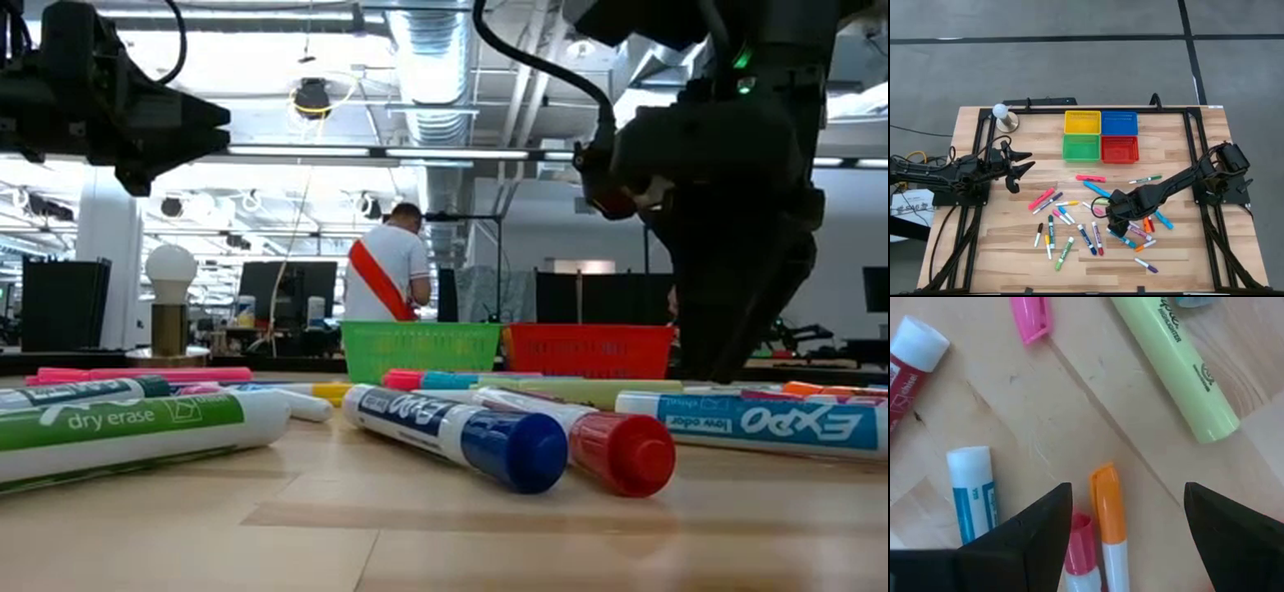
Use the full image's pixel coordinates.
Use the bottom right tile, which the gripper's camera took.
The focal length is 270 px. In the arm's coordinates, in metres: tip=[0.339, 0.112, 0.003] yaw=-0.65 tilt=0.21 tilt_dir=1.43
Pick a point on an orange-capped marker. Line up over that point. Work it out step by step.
Orange-capped marker: at (1110, 522)
Spot straight below the gripper: (1128, 476)
Error right in the image ~ -0.008 m
Error up in the image ~ -0.019 m
Image right, in the arm's axes = (cos(yaw), sin(yaw)) = (cos(-0.65), sin(-0.65)) = (0.796, -0.605)
Image up, in the arm's axes = (-sin(yaw), cos(yaw)) = (0.605, 0.796)
Move = error right * image right + error up * image up = -0.008 * (0.796, -0.605) + (-0.019) * (0.605, 0.796) = (-0.018, -0.010) m
Goal = tip + move = (0.339, 0.112) + (-0.018, -0.010) = (0.321, 0.102) m
Length of the move = sqrt((-0.018)**2 + (-0.010)**2) = 0.021 m
Already lined up (within 0.02 m)? 0.021 >= 0.02, so no
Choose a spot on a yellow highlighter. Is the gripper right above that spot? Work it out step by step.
Yellow highlighter: at (1172, 366)
Spot straight below the gripper: (1128, 476)
Error right in the image ~ 0.017 m
Error up in the image ~ 0.051 m
Image right, in the arm's axes = (cos(yaw), sin(yaw)) = (cos(-0.65), sin(-0.65)) = (0.796, -0.605)
Image up, in the arm's axes = (-sin(yaw), cos(yaw)) = (0.605, 0.796)
Move = error right * image right + error up * image up = 0.017 * (0.796, -0.605) + 0.051 * (0.605, 0.796) = (0.044, 0.030) m
Goal = tip + move = (0.339, 0.112) + (0.044, 0.030) = (0.383, 0.142) m
Length of the move = sqrt(0.044**2 + 0.030**2) = 0.053 m
Lined up (within 0.02 m)? 0.053 >= 0.02, so no
